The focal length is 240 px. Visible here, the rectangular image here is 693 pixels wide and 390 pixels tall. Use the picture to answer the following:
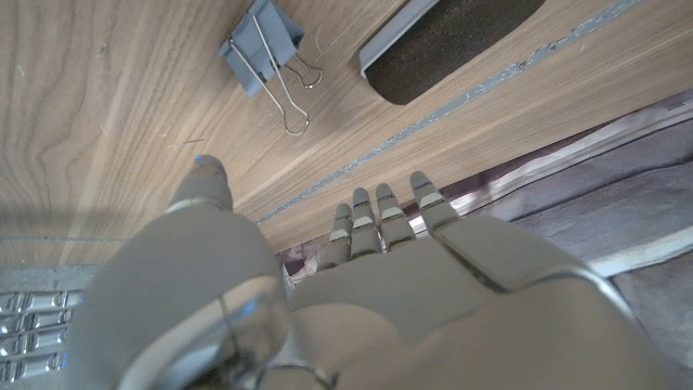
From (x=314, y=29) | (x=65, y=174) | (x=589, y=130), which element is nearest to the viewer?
(x=314, y=29)

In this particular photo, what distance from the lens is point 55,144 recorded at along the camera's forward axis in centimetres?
21.5

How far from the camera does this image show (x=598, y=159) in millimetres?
397

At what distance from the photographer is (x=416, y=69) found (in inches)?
6.61

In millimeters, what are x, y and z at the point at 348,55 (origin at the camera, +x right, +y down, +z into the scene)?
(5, -104, 187)

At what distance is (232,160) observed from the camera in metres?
0.288

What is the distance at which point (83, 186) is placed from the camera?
0.927 feet

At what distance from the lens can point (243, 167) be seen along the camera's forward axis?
12.08 inches

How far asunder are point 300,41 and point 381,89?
0.065 metres

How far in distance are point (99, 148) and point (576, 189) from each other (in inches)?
25.94

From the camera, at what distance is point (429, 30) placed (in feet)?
0.475

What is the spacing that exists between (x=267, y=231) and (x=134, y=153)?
1.190 ft

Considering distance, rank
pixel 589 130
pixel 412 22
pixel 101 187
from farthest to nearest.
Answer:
pixel 589 130 > pixel 101 187 > pixel 412 22

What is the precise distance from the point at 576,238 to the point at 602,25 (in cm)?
32.2

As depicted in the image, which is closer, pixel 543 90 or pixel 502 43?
pixel 502 43

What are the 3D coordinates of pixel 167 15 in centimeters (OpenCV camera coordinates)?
(-10.1, -10.0, 14.1)

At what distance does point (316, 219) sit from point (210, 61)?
428 millimetres

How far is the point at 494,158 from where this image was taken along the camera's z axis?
0.430 meters

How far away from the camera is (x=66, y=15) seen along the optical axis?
0.132m

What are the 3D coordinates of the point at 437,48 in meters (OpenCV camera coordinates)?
(0.062, -0.090, 0.154)

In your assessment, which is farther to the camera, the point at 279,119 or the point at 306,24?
the point at 279,119

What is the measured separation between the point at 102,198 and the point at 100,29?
25.7cm

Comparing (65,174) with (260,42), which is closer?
(260,42)
